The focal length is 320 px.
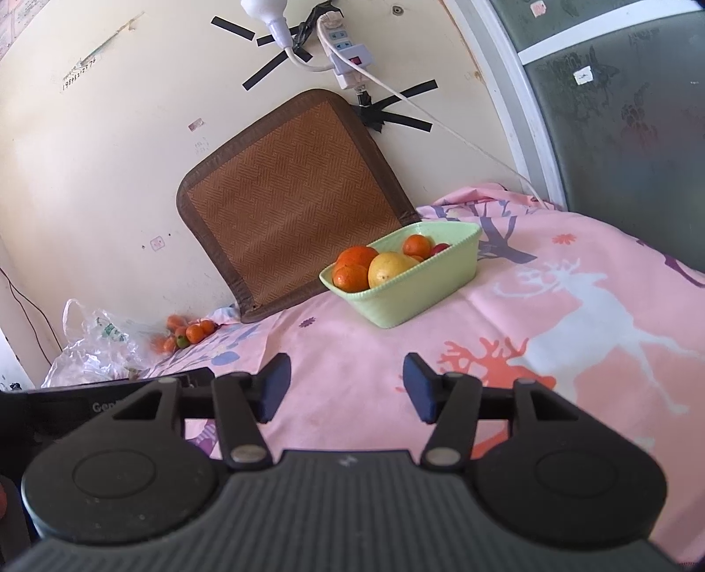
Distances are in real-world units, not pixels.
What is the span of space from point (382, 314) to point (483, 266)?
0.142 m

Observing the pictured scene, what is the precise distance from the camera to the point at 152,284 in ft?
2.145

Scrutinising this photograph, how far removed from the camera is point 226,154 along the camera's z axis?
1.839 feet

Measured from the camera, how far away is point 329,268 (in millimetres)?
456

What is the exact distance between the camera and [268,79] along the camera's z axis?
52.6cm

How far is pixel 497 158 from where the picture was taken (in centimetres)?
58.5

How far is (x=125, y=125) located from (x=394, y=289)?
66.6 cm

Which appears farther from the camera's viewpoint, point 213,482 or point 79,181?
point 79,181

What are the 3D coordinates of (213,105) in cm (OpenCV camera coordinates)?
(-25.8, -34.4, 53.7)

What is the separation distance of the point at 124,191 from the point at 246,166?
0.299 metres

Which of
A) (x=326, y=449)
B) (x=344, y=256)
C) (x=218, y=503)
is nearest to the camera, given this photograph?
(x=218, y=503)

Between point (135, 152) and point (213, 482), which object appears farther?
point (135, 152)

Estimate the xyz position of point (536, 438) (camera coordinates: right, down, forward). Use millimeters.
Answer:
(41, 34, 56)

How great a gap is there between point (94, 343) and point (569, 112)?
99.5cm

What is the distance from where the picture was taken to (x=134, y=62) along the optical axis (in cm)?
48.4

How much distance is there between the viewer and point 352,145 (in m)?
0.555

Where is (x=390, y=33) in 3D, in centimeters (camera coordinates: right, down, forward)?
(8.8, -48.2, 49.9)

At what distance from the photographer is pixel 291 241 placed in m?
0.613

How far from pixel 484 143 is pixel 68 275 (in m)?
1.037

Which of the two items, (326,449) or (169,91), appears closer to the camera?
(326,449)

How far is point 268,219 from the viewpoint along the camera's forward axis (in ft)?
1.974

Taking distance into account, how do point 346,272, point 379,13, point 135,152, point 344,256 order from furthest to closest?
point 135,152 → point 379,13 → point 344,256 → point 346,272

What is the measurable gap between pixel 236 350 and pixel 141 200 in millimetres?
412
